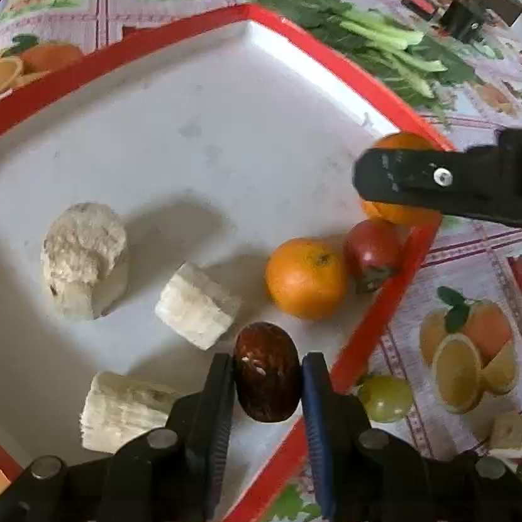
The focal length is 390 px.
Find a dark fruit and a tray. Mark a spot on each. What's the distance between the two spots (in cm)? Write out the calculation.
Dark fruit: pixel (266, 360), depth ≈ 10.9 cm
Tray: pixel (221, 131), depth ≈ 21.4 cm
Difference across the image ≈ 10.8 cm
Depth difference = 21.4 - 10.9 = 10.5 cm
Distance = √(difference across the image² + depth difference²) = √(10.8² + 10.5²) = 15.1 cm
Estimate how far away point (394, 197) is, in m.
0.119
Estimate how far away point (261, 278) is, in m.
0.179
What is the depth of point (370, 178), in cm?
12.5
